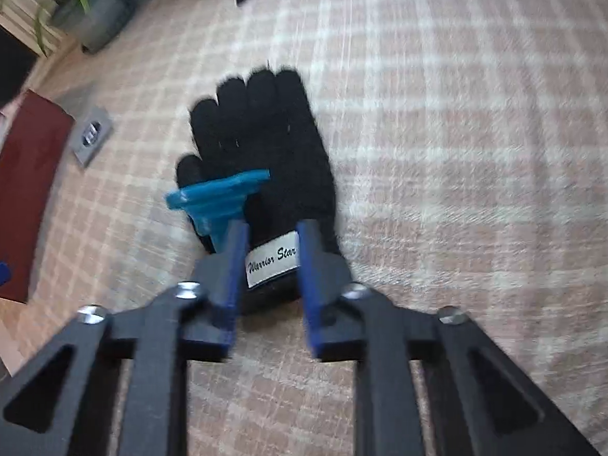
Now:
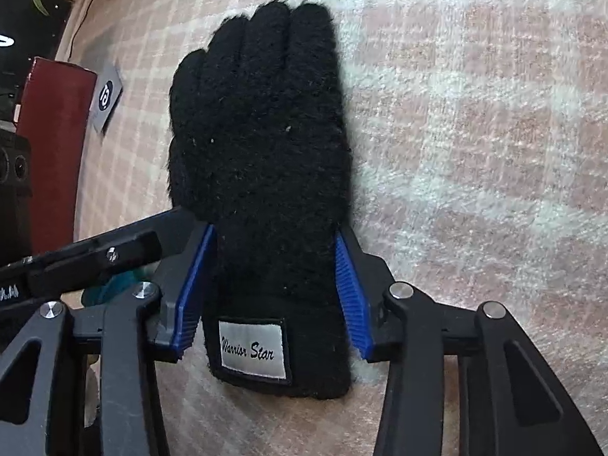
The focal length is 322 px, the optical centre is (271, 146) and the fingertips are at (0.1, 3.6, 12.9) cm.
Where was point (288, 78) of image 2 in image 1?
[282, 112]
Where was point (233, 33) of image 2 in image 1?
[235, 83]
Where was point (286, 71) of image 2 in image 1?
[280, 108]
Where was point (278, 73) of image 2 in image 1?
[275, 109]
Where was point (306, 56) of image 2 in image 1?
[293, 99]
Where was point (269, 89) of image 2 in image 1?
[270, 119]
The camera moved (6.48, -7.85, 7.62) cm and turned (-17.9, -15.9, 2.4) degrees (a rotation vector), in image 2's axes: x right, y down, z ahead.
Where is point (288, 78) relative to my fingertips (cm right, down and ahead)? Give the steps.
In image 1: (282, 112)
Lens distortion: small
Corrected for the turn = (282, 112) rotated by (17.9, 15.9, -2.4) degrees = (377, -5)
Disparity in x = 377 - 288 = 89 px
Pixels from centre = 377 - 271 = 106 px
Depth = (focal length * move right - pixels from centre * move ahead) / disparity = (322 * 6.48 - 106 * 7.62) / 89 = (2086.56 - 807.72) / 89 = 1278.84 / 89 = 14.4 cm
Right of the camera = (x - centre x) * depth / focal length = (288 - 271) * 14.4 / 322 = 0.8 cm
Down from the camera = (y - centre y) * depth / focal length = (78 - 146) * 14.4 / 322 = -3.0 cm
Offset = (right, down, depth) - fingertips = (0.8, -3.0, 14.4) - (0.1, 3.6, 12.9) = (0.7, -6.6, 1.5) cm
Between the fingers? no
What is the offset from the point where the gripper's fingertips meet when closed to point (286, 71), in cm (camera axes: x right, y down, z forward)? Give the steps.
In image 1: (280, 108)
Lens distortion: small
Corrected for the turn = (280, 108) rotated by (17.9, 15.9, -2.4) degrees = (374, -10)
Disparity in x = 374 - 286 = 88 px
Pixels from centre = 374 - 271 = 103 px
Depth = (focal length * move right - pixels from centre * move ahead) / disparity = (322 * 6.48 - 103 * 7.62) / 88 = (2086.56 - 784.86) / 88 = 1301.7 / 88 = 14.8 cm
Right of the camera = (x - centre x) * depth / focal length = (286 - 271) * 14.8 / 322 = 0.7 cm
Down from the camera = (y - centre y) * depth / focal length = (71 - 146) * 14.8 / 322 = -3.4 cm
Offset = (right, down, depth) - fingertips = (0.7, -3.4, 14.8) - (0.1, 3.6, 12.9) = (0.6, -7.0, 1.9) cm
Between the fingers? no
